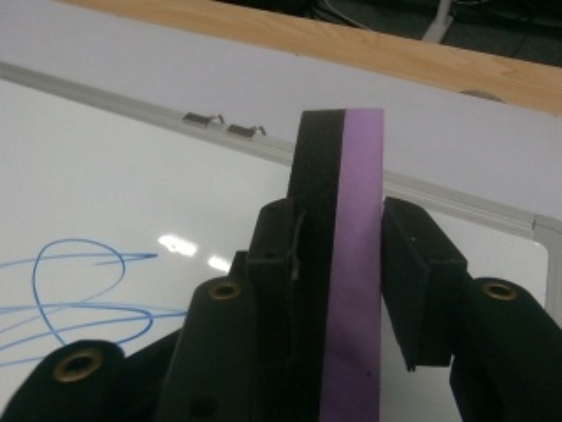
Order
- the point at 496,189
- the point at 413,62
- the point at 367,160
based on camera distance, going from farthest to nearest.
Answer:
the point at 413,62
the point at 496,189
the point at 367,160

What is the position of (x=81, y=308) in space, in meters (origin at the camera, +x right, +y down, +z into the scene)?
(-0.093, 0.046, 0.184)

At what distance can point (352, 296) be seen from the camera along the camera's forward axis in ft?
0.28

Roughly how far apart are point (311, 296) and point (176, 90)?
0.25 m

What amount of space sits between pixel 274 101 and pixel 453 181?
13.8 cm

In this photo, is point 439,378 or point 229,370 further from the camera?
point 439,378

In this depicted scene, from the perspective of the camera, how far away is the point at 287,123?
0.863 feet

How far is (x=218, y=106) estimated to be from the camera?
0.28 meters

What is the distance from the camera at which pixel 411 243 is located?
0.250 feet

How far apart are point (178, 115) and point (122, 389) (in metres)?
0.23

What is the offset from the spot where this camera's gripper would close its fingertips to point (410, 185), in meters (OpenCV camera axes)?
(0.057, -0.021, 0.098)

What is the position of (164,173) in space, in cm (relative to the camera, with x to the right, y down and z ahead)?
(-7.0, -2.3, 23.3)

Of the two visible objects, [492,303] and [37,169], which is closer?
[492,303]

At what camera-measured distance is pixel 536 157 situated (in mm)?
229

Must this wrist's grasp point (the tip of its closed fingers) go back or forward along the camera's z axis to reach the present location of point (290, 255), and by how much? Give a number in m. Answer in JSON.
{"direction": "back", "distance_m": 0.037}

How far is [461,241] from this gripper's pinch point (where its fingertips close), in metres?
0.11

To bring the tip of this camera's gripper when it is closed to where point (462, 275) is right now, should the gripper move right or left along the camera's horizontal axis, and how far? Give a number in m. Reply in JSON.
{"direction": "right", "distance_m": 0.019}

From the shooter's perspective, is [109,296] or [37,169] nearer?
[109,296]

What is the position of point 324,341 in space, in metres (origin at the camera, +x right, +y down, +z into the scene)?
(0.010, 0.029, 0.083)

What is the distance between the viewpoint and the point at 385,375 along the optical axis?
0.505 ft

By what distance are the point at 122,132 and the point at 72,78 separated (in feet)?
0.34

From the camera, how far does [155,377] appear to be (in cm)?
6.5

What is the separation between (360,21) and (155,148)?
1612mm

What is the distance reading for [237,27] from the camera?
0.38 meters

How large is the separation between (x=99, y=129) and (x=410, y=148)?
8.12 inches

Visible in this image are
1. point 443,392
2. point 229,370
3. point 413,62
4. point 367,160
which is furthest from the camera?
point 413,62

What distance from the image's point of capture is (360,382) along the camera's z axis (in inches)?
3.12
